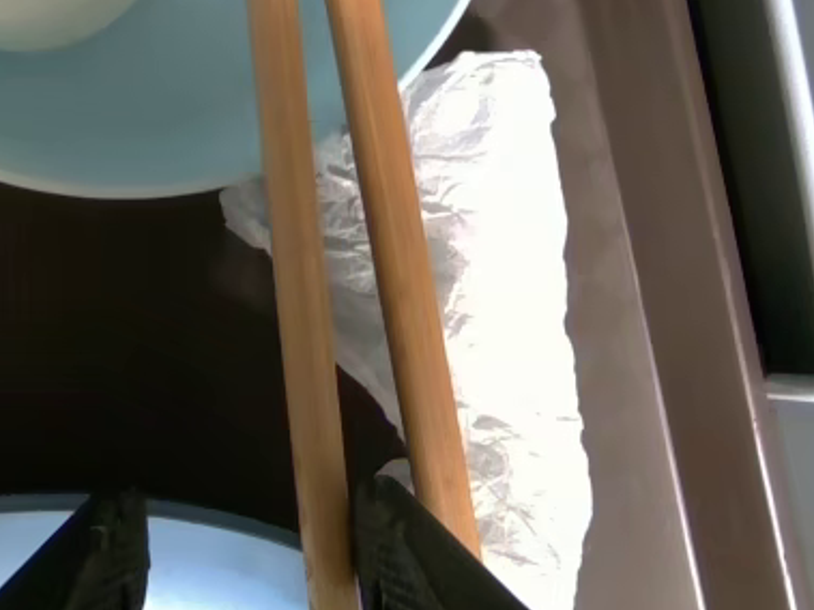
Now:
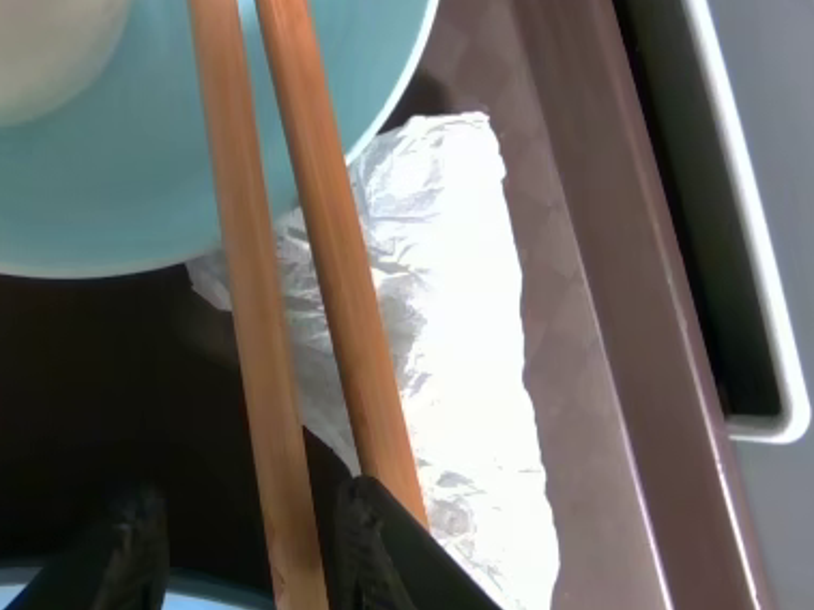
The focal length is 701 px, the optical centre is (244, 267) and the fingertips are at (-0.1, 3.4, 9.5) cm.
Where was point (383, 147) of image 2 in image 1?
[430, 82]
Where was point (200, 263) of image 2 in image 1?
[235, 198]
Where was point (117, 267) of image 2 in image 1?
[151, 190]
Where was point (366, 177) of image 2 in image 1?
[411, 113]
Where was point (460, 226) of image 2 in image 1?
[507, 167]
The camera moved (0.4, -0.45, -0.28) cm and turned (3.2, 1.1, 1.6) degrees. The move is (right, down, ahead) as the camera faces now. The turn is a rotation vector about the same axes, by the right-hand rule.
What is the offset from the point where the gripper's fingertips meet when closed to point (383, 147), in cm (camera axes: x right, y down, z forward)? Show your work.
Same point in image 1: (430, 82)
Lens distortion: small
Without the rotation = (430, 82) rotated by (-3.2, -1.1, -1.6) degrees = (409, 119)
Shift in y = 119 − 147 = -28 px
Pixels from centre = 119 − 267 = -148 px
Depth = (focal length × move down − pixels from centre × move ahead) ÷ shift = (701 × (-0.45) − (-148) × (-0.28)) ÷ (-28) = (-315.45 − 41.44) ÷ (-28) = -356.89 ÷ (-28) = 12.7 cm
Right of the camera = (x − centre x) × depth ÷ focal length = (383 − 244) × 12.7 ÷ 701 = 2.5 cm
Down from the camera = (y − centre y) × depth ÷ focal length = (147 − 267) × 12.7 ÷ 701 = -2.2 cm
From the fingertips = (right, down, depth) − fingertips = (2.5, -2.2, 12.7) − (-0.1, 3.4, 9.5) = (2.6, -5.6, 3.2) cm
Would closing now pinch that exact spot? no
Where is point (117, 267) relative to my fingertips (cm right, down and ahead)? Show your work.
Same point in image 1: (151, 190)
Lens distortion: small
Without the rotation = (151, 190) rotated by (-3.2, -1.1, -1.6) degrees = (136, 232)
Shift in y = 232 − 267 = -35 px
Pixels from centre = 232 − 267 = -35 px
Depth = (focal length × move down − pixels from centre × move ahead) ÷ shift = (701 × (-0.45) − (-35) × (-0.28)) ÷ (-35) = (-315.45 − 9.8) ÷ (-35) = -325.25 ÷ (-35) = 9.3 cm
Right of the camera = (x − centre x) × depth ÷ focal length = (117 − 244) × 9.3 ÷ 701 = -1.7 cm
Down from the camera = (y − centre y) × depth ÷ focal length = (267 − 267) × 9.3 ÷ 701 = 0.0 cm
From the fingertips = (right, down, depth) − fingertips = (-1.7, 0.0, 9.3) − (-0.1, 3.4, 9.5) = (-1.6, -3.4, -0.2) cm
Would closing now pinch that exact spot? no
